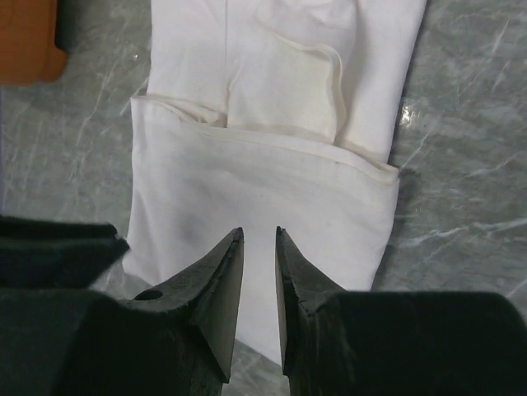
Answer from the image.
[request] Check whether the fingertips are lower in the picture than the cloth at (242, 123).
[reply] Yes.
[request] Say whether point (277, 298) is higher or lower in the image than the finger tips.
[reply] Point (277, 298) is lower in the image.
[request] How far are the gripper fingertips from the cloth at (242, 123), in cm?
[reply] It measures 14.5 centimetres.
